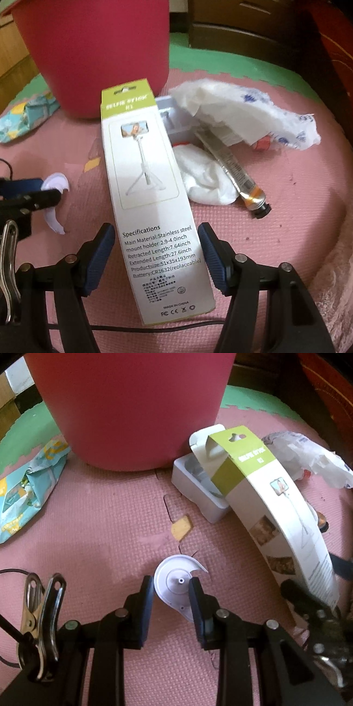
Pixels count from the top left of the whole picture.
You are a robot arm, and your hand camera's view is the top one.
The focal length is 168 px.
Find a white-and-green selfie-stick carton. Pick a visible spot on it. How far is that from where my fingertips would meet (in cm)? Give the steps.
Where the fingertips would meet: at (158, 228), depth: about 12.9 cm
White-and-green selfie-stick carton: at (148, 195), depth: about 10.8 cm
Ahead = object depth - fingertip depth = 10.8 - 12.9 = -2.1 cm
Right of the fingertips: about -0.6 cm
Down from the fingertips: about -2.8 cm
Straight-line distance = sqrt(ahead^2 + right^2 + down^2) = sqrt((-2.1)^2 + (-0.6)^2 + (-2.8)^2) = 3.6 cm
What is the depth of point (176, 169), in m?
0.113
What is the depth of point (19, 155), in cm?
23.7
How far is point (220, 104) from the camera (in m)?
0.090
